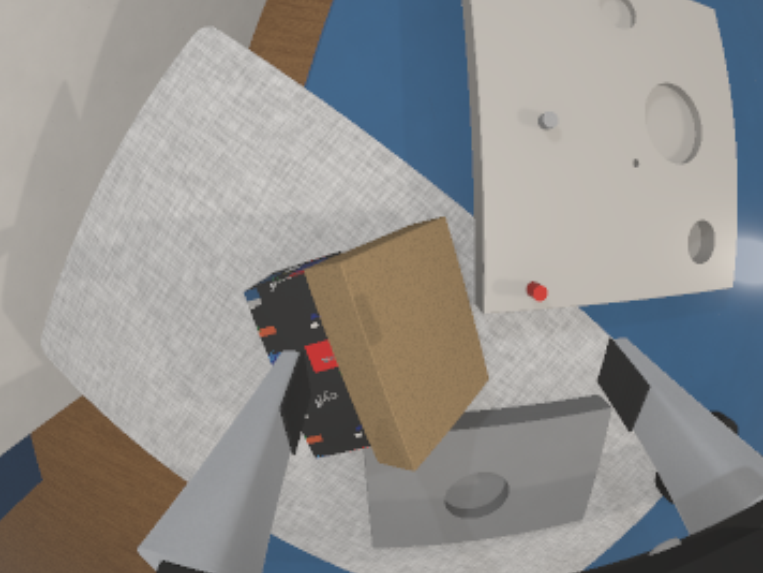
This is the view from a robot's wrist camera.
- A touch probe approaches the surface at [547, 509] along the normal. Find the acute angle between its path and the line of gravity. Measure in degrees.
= 0
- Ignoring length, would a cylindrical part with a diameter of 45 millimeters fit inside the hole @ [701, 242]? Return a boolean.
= false
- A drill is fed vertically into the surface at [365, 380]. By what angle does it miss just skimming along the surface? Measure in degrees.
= 51
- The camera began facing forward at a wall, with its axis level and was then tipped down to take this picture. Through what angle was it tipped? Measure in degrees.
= 78
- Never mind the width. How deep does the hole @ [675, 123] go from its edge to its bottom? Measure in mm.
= 7
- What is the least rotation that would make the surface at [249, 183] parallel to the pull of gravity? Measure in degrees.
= 90
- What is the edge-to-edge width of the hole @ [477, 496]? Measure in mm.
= 43
